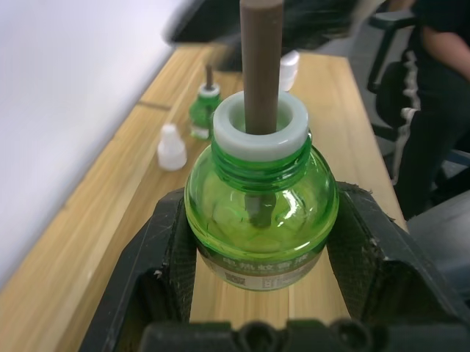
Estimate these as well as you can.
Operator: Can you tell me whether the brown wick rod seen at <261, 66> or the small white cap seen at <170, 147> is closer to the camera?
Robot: the brown wick rod
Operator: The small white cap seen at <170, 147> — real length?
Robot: 0.044 metres
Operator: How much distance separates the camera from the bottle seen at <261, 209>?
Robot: 0.070 metres
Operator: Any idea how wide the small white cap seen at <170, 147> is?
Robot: 0.026 metres
